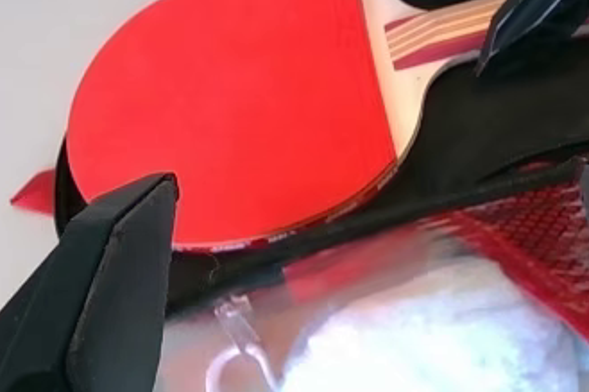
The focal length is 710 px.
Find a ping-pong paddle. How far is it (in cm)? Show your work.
Pixel: (269, 83)
Edge pixels: (70, 163), (488, 24)
Size in pixels = sqrt((488 - 70)**2 + (163 - 24)**2) = 441 px
Actual size ~ 17.5 cm
Depth = focal length * actual size / size in pixels = 710 * 17.5 / 441 = 28.2 cm
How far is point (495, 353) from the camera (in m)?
0.199
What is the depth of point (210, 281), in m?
0.247
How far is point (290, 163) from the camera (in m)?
0.262
